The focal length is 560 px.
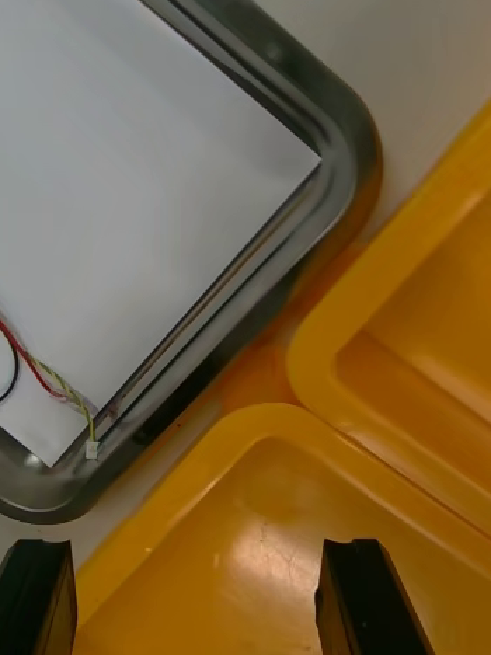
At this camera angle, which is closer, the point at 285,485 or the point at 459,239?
the point at 459,239

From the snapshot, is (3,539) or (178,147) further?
(3,539)

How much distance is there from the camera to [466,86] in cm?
22.0

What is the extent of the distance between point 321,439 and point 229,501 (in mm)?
115

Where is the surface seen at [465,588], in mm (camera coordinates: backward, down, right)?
(-319, 140, 118)

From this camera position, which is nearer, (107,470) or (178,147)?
(178,147)

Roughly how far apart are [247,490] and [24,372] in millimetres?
132

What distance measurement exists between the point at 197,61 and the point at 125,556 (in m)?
0.208

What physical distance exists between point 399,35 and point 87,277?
167mm

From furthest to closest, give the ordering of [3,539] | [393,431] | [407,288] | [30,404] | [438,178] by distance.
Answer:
[3,539] > [30,404] > [407,288] > [393,431] > [438,178]

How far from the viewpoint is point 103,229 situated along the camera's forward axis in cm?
24.6

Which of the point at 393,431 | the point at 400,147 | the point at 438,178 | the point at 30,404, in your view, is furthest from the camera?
the point at 30,404

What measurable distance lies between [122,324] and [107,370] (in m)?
0.027

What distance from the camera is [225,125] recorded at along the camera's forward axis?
0.225 meters

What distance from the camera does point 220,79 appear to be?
218mm

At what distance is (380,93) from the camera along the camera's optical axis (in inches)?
8.70

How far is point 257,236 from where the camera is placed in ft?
0.796

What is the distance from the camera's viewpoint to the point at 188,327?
260 millimetres

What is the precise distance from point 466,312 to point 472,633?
7.68 inches

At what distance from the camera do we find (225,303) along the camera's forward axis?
0.247 meters

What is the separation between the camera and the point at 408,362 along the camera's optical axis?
26.5 centimetres

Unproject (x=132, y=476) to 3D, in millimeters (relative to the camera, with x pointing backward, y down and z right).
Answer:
(-302, 80, -61)

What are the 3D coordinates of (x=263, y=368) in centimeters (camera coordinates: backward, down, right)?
(-25.6, 1.8, 0.8)
